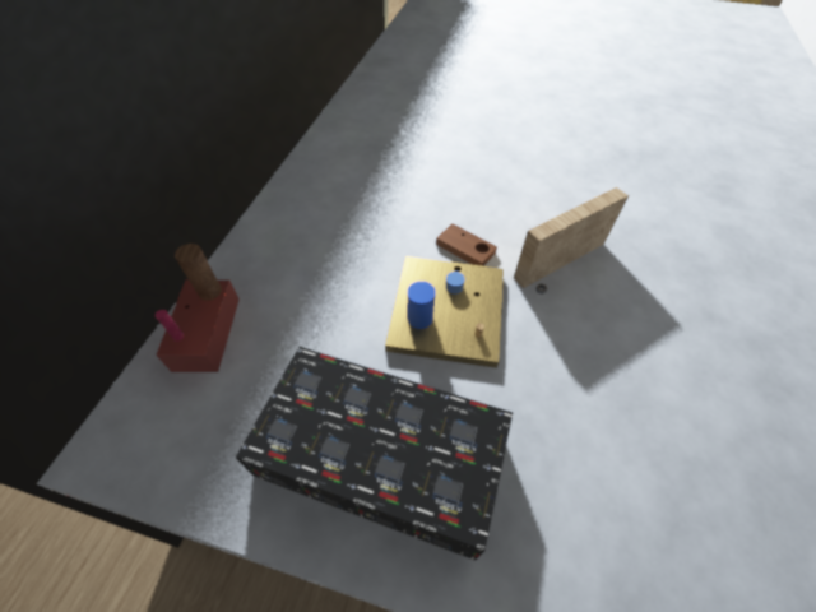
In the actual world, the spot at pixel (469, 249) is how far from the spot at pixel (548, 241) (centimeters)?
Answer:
12.0
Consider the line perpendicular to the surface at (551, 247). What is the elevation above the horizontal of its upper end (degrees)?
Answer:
0
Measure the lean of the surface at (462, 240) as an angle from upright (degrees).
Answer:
90
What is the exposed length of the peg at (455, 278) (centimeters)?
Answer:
1.6
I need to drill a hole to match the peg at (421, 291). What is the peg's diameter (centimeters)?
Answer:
3.3
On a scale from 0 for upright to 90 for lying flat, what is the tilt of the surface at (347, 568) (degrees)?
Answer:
90
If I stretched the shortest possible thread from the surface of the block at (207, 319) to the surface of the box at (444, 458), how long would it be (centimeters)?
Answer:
10.1
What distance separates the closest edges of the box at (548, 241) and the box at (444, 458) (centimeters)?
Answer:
21.1
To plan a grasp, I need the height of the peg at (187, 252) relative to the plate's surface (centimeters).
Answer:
6.9
